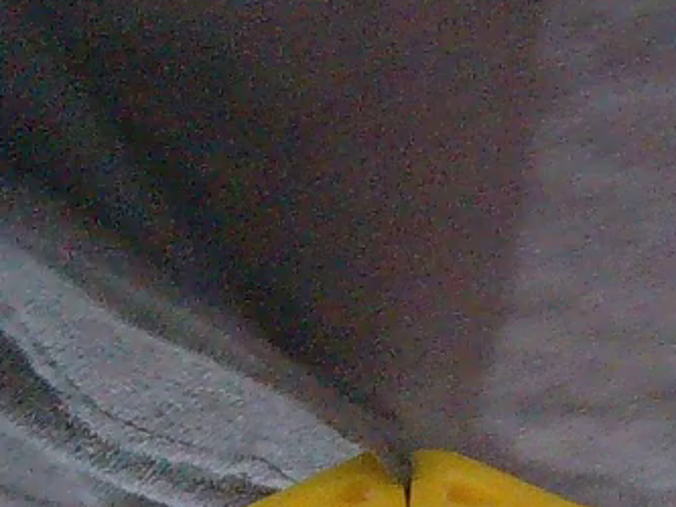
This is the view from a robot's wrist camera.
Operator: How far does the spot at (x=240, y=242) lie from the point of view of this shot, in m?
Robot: 0.137 metres, roughly.
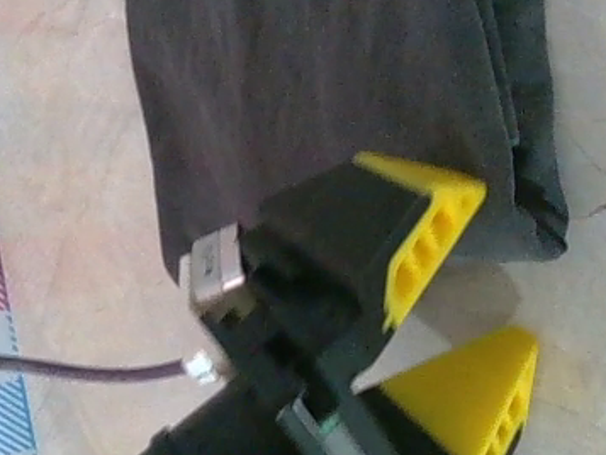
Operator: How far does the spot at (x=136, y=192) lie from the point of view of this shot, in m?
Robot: 0.486 metres, roughly.
